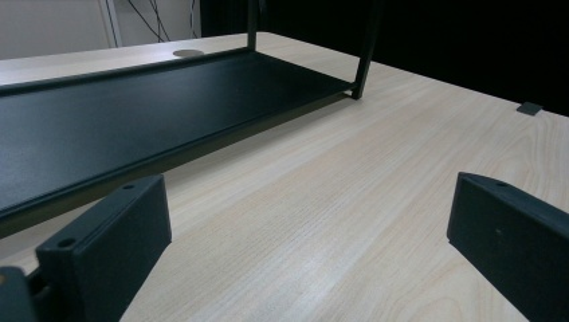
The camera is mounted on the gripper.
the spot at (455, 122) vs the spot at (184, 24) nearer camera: The spot at (455, 122).
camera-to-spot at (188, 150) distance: 0.212 m.
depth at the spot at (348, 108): 0.329 m.
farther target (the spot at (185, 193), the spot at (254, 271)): The spot at (185, 193).
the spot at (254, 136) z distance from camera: 0.261 m.
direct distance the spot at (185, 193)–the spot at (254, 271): 0.077 m.
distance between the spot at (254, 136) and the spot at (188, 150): 0.067 m.
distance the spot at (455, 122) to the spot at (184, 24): 1.693 m.
